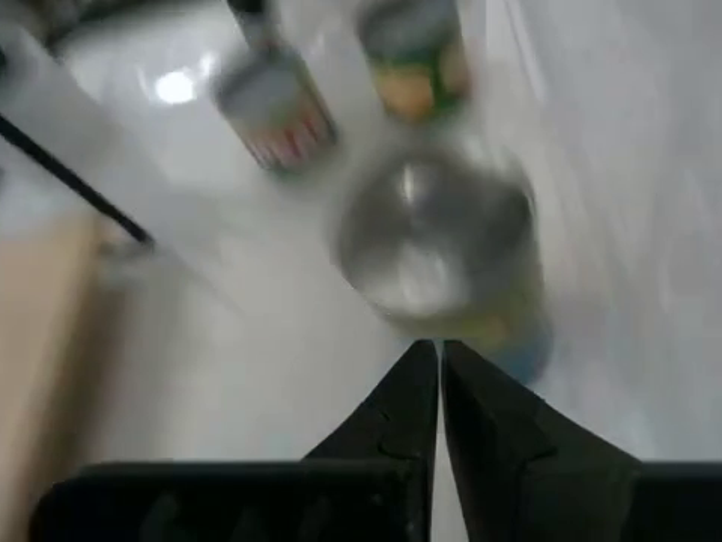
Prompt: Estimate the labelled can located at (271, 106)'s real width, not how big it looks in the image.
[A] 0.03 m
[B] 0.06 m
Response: B

